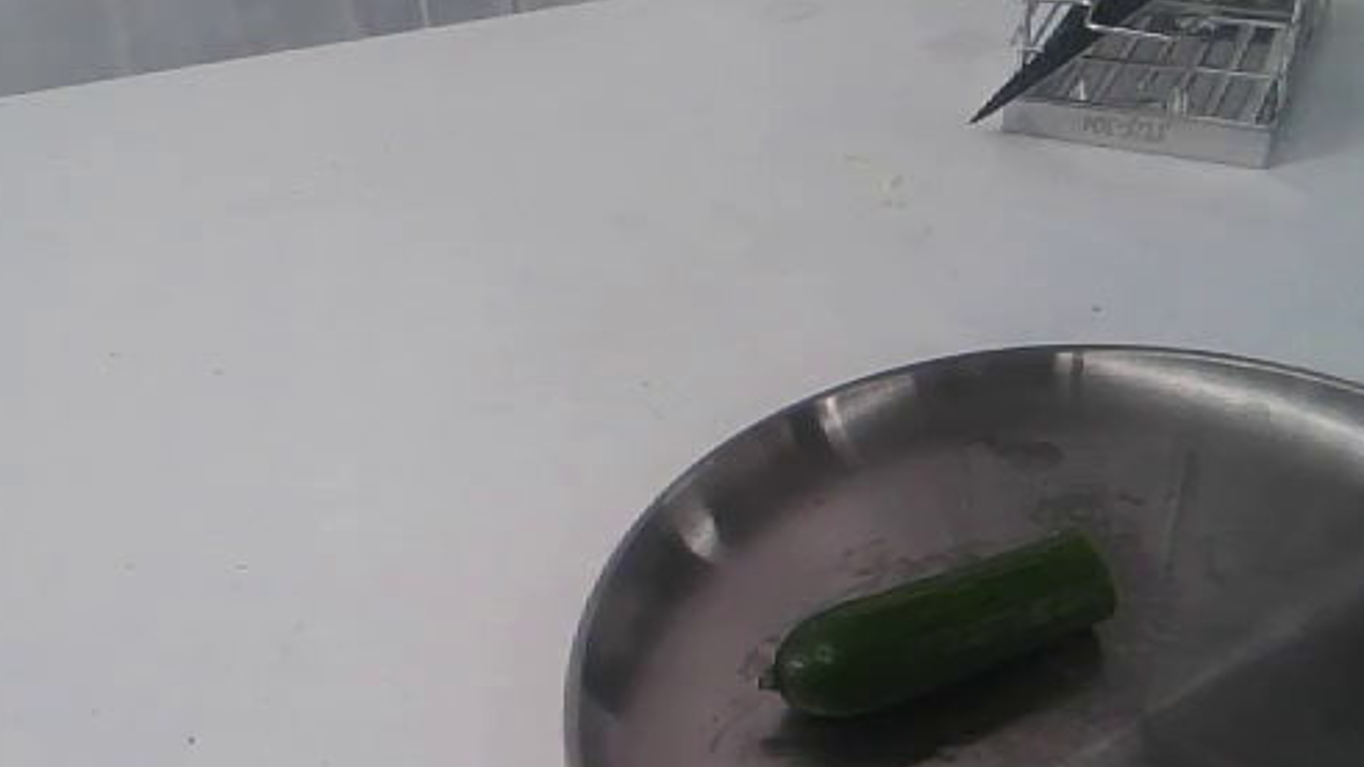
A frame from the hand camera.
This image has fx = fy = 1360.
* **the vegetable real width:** 0.03 m
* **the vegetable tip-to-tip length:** 0.09 m
